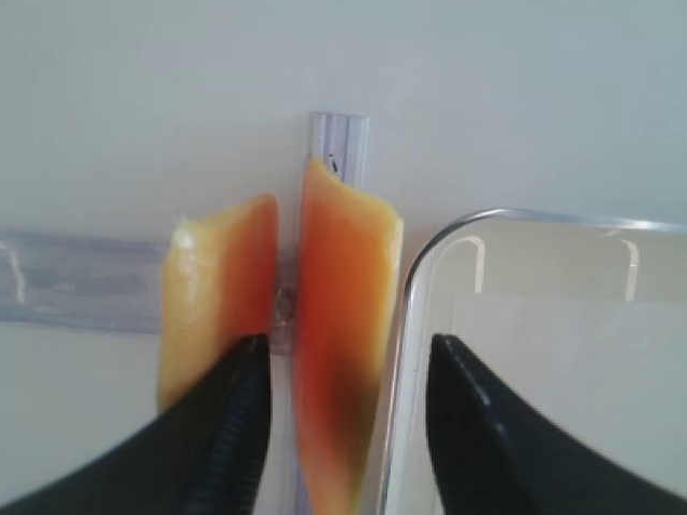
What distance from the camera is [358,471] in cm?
11.0

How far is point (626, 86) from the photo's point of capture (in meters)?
0.170

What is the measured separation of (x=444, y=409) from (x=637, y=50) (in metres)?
0.136

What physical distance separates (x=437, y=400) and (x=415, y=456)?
0.114m

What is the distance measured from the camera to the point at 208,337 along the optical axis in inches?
3.85

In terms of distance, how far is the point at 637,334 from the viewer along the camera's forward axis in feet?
0.637

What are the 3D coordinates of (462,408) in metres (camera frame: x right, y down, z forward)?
(0.020, 0.025, 0.091)

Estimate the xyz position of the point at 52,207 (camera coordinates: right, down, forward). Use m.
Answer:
(-0.103, -0.018, 0.189)

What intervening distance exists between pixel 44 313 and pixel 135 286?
0.120ft

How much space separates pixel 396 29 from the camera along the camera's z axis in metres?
0.168

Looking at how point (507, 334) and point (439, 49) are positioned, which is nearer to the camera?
point (439, 49)

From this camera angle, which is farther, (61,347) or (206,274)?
(61,347)

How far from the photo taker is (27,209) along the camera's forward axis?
0.622 ft

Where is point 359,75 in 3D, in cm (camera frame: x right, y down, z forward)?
(0.5, -6.0, 17.2)

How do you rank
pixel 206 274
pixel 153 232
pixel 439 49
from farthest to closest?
pixel 153 232 > pixel 439 49 > pixel 206 274

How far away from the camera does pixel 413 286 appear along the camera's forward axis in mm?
191

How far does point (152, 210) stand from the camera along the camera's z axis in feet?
0.615

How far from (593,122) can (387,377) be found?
0.114m

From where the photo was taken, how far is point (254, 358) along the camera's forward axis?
10.5 centimetres

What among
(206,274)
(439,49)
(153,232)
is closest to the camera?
(206,274)

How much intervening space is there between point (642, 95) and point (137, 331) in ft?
0.634

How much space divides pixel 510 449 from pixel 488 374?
2.4 centimetres

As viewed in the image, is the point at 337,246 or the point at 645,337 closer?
the point at 337,246
